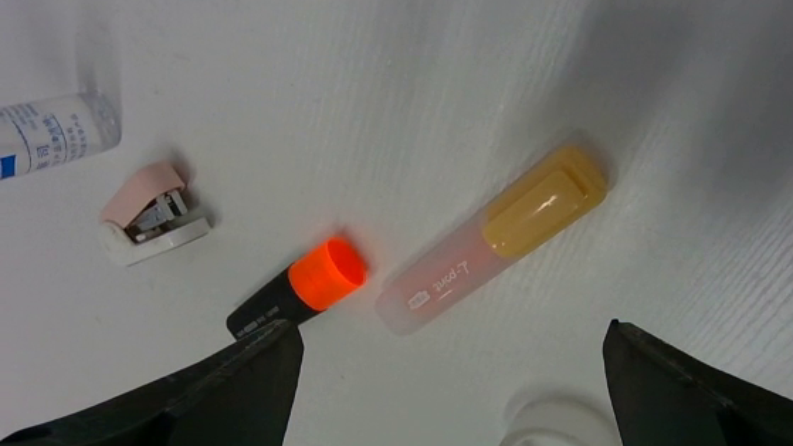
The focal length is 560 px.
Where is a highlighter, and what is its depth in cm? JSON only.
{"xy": [483, 246], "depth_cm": 21.3}
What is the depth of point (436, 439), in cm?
28.9
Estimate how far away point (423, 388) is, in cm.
27.8
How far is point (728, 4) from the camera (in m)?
0.159
